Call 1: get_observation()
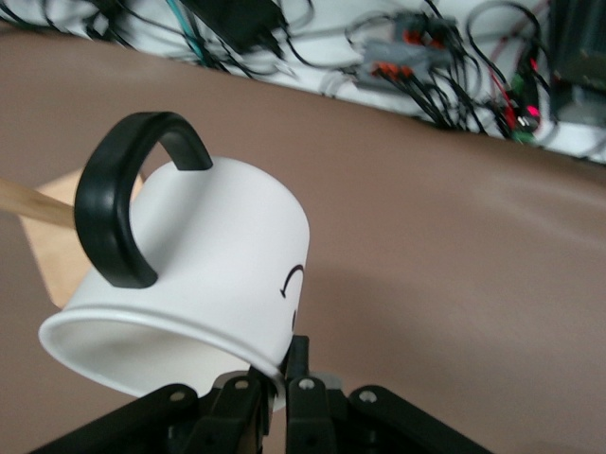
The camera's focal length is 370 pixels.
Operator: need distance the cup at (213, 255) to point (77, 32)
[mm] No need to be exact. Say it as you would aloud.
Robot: five hundred eighty-eight millimetres
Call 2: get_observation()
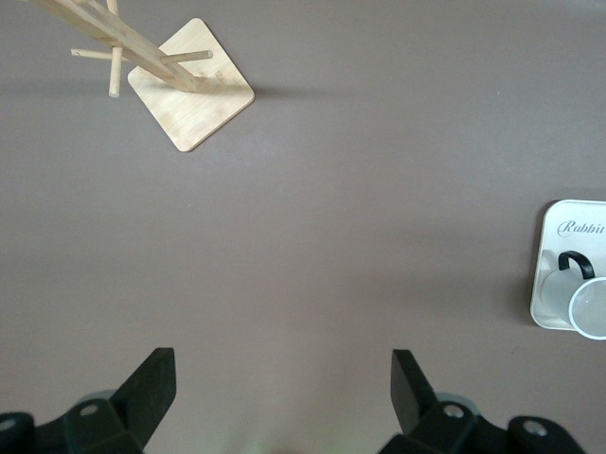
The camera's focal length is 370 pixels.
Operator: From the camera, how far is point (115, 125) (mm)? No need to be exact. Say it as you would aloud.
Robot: six hundred thirty-three millimetres
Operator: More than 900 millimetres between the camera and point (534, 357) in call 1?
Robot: no
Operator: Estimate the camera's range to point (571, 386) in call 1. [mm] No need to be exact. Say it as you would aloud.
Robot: four hundred seventy-seven millimetres
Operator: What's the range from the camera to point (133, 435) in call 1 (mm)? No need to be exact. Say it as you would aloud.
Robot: ninety-five millimetres
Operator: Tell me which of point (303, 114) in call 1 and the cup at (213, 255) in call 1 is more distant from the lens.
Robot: point (303, 114) in call 1
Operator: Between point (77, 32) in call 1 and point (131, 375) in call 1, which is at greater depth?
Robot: point (77, 32) in call 1
